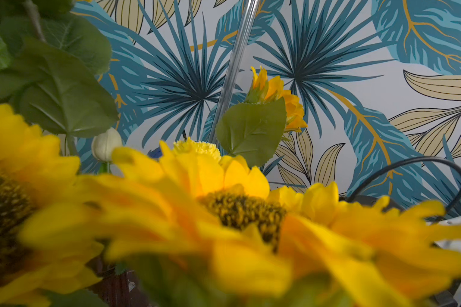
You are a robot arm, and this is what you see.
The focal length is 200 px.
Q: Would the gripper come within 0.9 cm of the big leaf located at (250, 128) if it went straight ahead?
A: no
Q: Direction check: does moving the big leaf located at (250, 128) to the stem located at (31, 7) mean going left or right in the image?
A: left
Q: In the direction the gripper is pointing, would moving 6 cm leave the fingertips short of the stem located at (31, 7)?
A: yes
